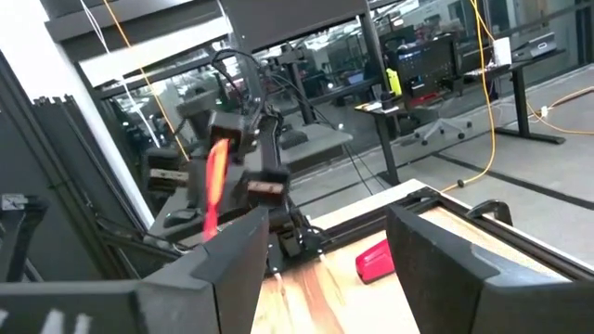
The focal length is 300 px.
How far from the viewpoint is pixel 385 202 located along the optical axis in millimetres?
807

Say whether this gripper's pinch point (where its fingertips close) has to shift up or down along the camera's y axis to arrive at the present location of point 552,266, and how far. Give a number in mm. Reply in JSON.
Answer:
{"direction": "down", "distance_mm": 134}

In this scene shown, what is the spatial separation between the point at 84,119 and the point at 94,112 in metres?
0.184

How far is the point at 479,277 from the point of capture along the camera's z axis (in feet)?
0.194

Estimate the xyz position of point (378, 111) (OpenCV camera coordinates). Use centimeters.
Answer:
(60.3, -43.8, 240.3)

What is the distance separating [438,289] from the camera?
0.073 meters

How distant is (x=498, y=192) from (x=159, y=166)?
242.9 centimetres

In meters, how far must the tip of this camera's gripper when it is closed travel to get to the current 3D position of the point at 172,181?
0.319

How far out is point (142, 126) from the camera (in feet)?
11.281

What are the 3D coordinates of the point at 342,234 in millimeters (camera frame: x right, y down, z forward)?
(93, 161, 716)

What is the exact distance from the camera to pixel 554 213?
5.882 feet

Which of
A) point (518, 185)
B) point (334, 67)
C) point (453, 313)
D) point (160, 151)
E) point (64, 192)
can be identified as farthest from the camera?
point (334, 67)

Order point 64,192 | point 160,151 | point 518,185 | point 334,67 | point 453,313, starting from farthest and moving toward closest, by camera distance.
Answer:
point 334,67
point 518,185
point 64,192
point 160,151
point 453,313

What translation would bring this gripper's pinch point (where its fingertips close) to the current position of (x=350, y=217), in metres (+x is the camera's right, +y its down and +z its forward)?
(0.115, 0.116, 0.686)

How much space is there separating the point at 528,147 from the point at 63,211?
324.9 centimetres

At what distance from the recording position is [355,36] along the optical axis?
143.27 inches

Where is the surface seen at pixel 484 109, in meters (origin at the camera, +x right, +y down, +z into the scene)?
(2.365, -0.751, 3.894)

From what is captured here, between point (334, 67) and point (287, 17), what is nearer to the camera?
point (287, 17)

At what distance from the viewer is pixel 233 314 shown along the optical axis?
6.9cm

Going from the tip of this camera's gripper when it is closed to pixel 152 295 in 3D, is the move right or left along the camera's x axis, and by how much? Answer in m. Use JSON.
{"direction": "left", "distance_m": 0.030}

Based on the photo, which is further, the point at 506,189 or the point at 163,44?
the point at 163,44

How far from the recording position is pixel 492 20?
149.63 inches

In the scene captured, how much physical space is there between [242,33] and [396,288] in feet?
10.329

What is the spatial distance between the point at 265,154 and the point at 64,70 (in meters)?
3.669

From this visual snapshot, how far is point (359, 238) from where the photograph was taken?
69.2 cm

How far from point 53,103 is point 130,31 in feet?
3.430

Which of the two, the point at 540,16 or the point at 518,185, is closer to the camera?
the point at 518,185
